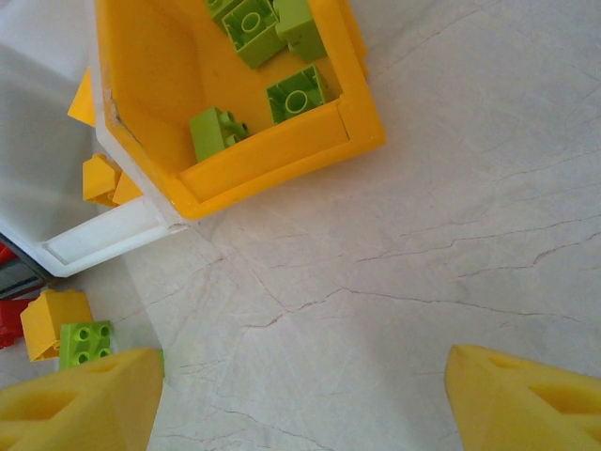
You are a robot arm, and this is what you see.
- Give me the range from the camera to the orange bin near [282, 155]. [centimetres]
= 18.4
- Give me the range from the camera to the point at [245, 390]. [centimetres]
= 21.6
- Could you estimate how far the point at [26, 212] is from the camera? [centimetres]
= 24.1
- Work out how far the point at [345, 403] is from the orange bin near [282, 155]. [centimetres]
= 13.1
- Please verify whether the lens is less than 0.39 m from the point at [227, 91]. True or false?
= true
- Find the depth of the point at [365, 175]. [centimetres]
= 20.3
